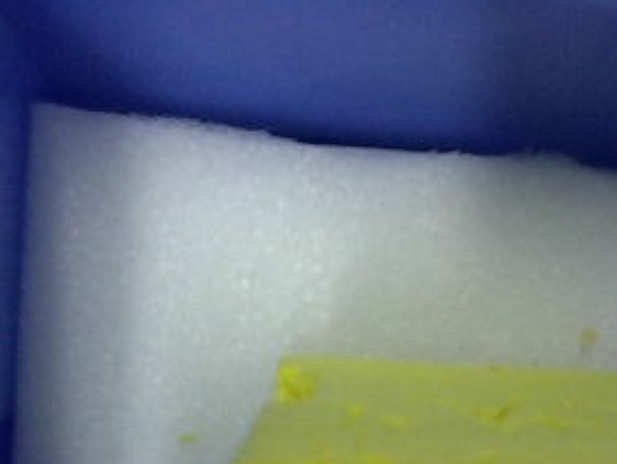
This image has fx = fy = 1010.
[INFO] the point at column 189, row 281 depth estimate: 17 cm
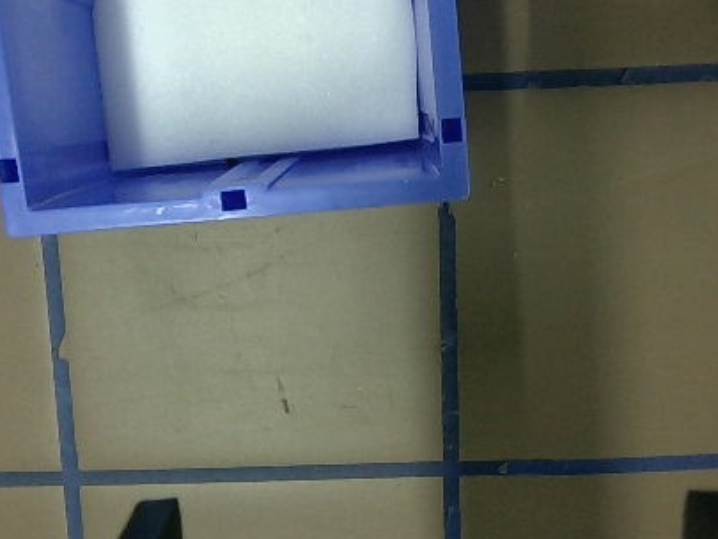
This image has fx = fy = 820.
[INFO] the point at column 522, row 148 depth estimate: 48 cm
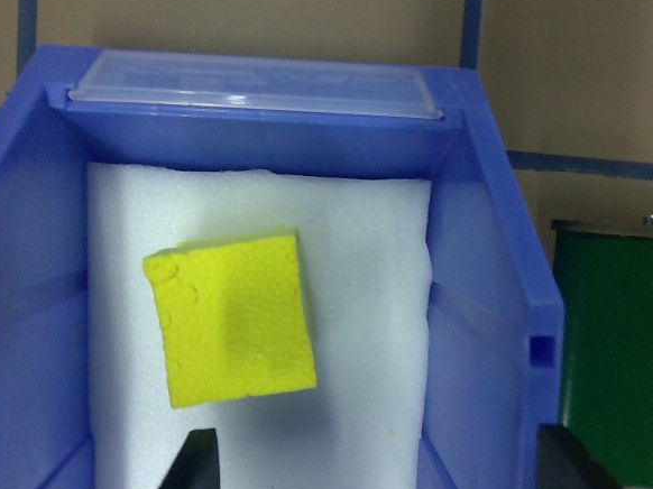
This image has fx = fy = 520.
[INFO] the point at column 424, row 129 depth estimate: 22 cm
